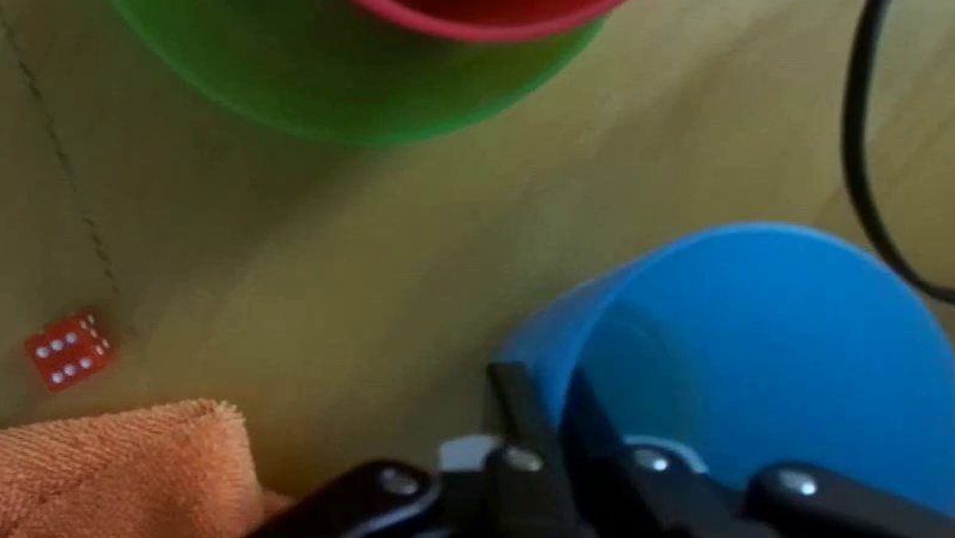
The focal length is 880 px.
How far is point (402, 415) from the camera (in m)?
0.244
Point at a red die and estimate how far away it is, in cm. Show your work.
Pixel: (68, 349)
Opposite edges: (35, 369), (104, 332)
Size in the image = sqrt((104 - 35)^2 + (369 - 332)^2) = 78 px
Real size ≈ 1.9 cm
Depth = focal length * real size / size in the image = 880 * 1.9 / 78 = 21.4 cm
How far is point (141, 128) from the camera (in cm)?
22.2
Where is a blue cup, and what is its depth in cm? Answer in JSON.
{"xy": [796, 340], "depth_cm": 18.7}
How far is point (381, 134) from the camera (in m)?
0.178
